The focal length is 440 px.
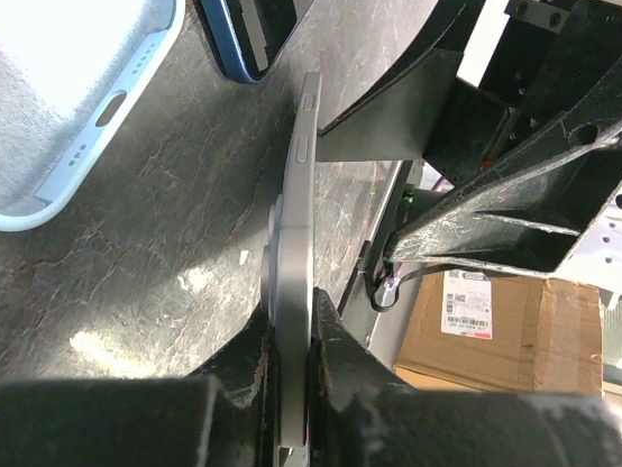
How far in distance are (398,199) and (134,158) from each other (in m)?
0.343

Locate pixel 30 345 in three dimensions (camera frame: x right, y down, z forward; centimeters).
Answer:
(-6.6, 2.6, 10.0)

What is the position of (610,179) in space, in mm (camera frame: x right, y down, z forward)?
(115, -21, 171)

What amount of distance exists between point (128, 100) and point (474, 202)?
4.94 inches

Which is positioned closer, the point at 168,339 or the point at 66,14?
the point at 66,14

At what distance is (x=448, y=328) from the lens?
0.689 meters

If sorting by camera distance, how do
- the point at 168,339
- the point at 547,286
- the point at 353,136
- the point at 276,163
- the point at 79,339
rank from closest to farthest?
the point at 79,339 < the point at 168,339 < the point at 276,163 < the point at 353,136 < the point at 547,286

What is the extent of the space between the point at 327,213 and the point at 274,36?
135 millimetres

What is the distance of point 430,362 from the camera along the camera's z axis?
653 mm

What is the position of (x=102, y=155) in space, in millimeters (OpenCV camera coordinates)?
(-53, -20, 110)

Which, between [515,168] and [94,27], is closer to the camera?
[94,27]

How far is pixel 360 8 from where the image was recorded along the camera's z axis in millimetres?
267

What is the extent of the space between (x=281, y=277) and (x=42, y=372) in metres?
0.066

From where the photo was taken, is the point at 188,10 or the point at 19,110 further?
the point at 188,10

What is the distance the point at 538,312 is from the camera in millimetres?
685

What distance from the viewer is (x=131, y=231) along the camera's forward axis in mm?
124

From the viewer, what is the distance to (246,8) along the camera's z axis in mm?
139

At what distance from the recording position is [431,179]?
537 mm

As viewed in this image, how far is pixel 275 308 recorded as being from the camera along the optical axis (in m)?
0.092

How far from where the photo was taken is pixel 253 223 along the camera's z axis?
19.1cm

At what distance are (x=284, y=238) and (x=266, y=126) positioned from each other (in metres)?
0.101

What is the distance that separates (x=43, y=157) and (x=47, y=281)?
0.029m

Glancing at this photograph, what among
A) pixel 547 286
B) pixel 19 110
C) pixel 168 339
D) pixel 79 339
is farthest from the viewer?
pixel 547 286
